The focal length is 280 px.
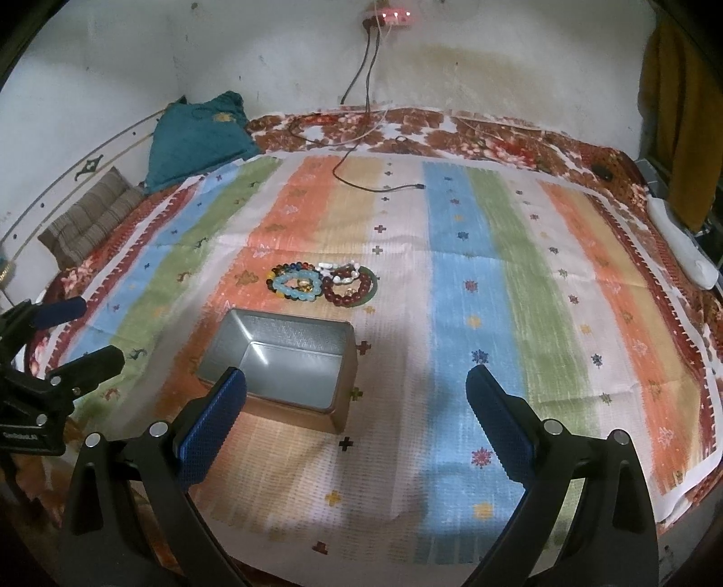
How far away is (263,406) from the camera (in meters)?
0.23

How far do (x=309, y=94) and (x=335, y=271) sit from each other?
35.83 inches

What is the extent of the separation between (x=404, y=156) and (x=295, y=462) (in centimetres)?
73.5

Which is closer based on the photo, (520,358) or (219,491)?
(219,491)

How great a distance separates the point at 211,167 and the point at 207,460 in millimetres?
881

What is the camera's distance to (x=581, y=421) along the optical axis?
224mm

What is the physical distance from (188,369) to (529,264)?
0.52 metres

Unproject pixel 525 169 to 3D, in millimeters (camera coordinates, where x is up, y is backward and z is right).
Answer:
(377, -663, 491)

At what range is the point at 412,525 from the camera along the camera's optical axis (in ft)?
0.58

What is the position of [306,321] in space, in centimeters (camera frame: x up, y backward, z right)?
(-2.6, -26.9, -5.4)

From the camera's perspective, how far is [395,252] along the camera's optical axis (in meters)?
0.42

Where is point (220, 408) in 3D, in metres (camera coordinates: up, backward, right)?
(-0.040, -0.083, -0.049)

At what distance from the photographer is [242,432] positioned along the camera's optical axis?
0.25 metres

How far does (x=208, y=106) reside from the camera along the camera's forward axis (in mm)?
836

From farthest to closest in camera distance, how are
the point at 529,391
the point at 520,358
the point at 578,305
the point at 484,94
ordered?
the point at 484,94, the point at 578,305, the point at 520,358, the point at 529,391

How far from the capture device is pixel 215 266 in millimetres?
419

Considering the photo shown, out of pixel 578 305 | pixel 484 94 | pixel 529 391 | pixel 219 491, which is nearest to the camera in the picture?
pixel 219 491

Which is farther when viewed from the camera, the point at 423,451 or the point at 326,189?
the point at 326,189

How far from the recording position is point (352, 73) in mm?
790

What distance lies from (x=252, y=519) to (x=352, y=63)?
1.21 meters

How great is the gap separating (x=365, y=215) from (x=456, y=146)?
1.591 ft

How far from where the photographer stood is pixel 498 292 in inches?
14.29

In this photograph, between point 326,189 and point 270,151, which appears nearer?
point 326,189
